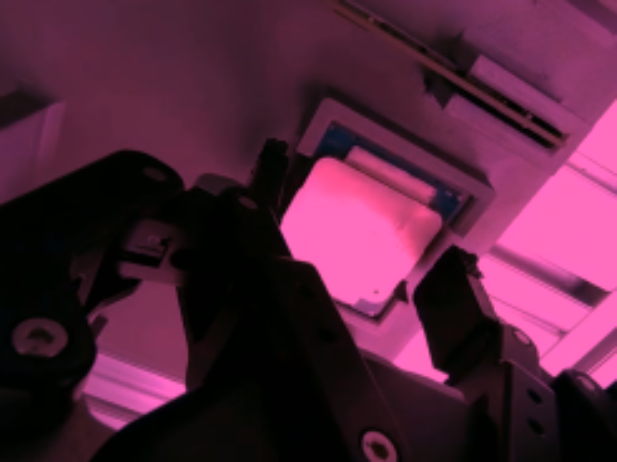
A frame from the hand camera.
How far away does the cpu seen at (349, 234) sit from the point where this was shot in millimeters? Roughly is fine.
It's roughly 144 mm from the lens.
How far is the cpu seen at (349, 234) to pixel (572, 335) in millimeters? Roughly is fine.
~111 mm
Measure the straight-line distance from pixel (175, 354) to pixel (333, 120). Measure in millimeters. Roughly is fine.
Roughly 121 mm.
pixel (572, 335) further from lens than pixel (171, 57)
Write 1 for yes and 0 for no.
1
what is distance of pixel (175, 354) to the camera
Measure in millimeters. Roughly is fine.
About 196 mm from the camera.
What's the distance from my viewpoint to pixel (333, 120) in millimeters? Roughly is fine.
It's 131 mm away.
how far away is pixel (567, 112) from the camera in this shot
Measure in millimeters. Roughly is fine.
I'd estimate 112 mm.
